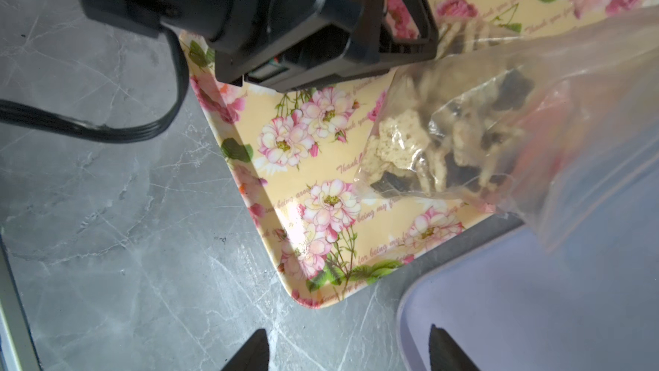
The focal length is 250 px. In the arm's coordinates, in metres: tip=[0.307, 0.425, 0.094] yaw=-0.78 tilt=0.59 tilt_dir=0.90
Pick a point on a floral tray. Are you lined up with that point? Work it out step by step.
Floral tray: at (291, 140)
Going straight down, the gripper lands at: (359, 294)
Gap right in the image ≈ -0.048 m
Gap up in the image ≈ 0.099 m
Image right, in the arm's axes = (cos(yaw), sin(yaw)) = (cos(-0.78), sin(-0.78)) = (0.711, -0.703)
Image up, in the arm's axes = (-sin(yaw), cos(yaw)) = (0.703, 0.711)
Move = gap right * image right + gap up * image up = -0.048 * (0.711, -0.703) + 0.099 * (0.703, 0.711) = (0.035, 0.104) m
New position = tip + move = (0.307, 0.425) + (0.035, 0.104) = (0.342, 0.529) m
Length of the move = sqrt(0.035^2 + 0.104^2) = 0.110 m
Lined up (within 0.02 m)? 0.110 >= 0.02, so no
